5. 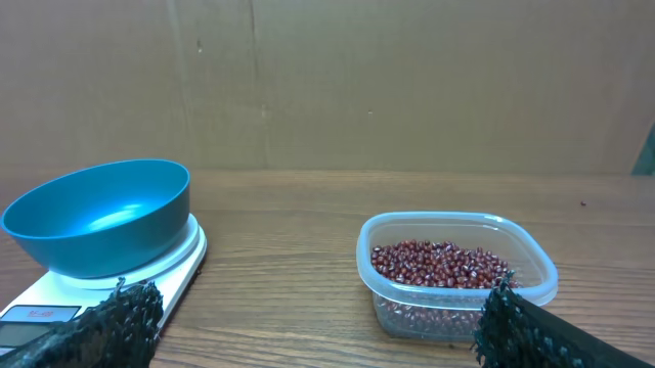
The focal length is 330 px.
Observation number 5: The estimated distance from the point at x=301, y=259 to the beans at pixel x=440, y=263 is 6.4 inches.
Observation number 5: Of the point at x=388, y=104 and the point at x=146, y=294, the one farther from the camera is the point at x=388, y=104.
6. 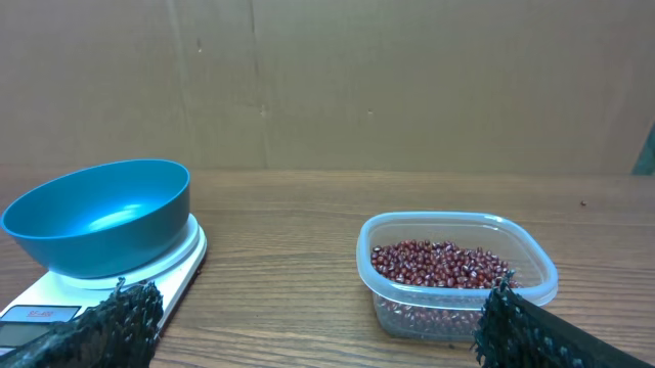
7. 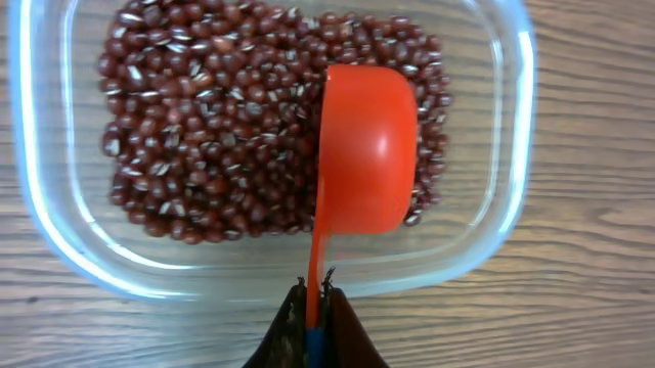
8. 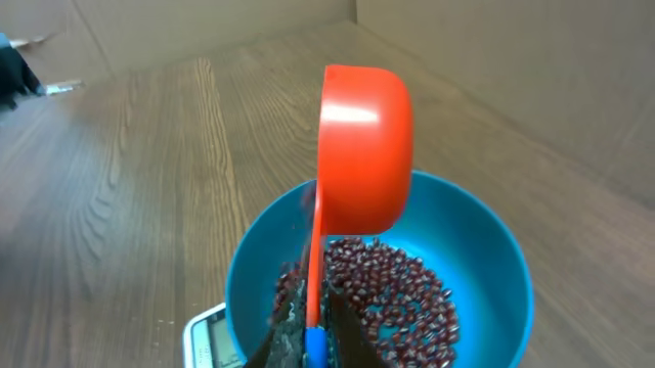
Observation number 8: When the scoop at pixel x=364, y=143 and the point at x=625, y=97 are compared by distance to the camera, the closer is the scoop at pixel x=364, y=143.
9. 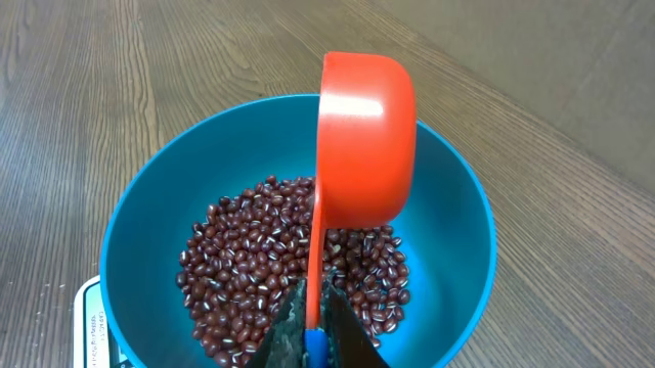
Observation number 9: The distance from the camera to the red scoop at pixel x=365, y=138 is 3.8 inches.
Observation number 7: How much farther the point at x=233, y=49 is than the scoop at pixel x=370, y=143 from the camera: 1.1 inches.
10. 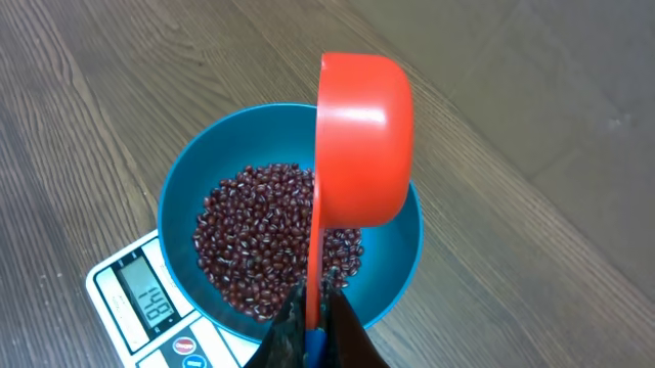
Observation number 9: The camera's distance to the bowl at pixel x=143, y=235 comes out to 6.4 inches.
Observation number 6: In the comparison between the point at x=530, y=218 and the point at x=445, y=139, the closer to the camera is the point at x=530, y=218.
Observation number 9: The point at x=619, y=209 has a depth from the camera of 10.7 inches.
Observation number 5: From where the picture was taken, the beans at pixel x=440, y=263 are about 12.3 inches away.
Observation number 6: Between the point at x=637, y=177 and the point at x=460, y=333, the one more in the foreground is the point at x=460, y=333.
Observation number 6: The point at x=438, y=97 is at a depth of 22.2 inches.
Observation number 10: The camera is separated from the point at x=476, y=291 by 12.5 inches.
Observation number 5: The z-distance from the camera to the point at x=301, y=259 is 15.6 inches.
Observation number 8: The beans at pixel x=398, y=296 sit 9.3 inches from the camera.
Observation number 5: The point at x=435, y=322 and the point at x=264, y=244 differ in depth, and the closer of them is the point at x=435, y=322.
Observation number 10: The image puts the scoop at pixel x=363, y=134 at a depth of 3.8 inches.
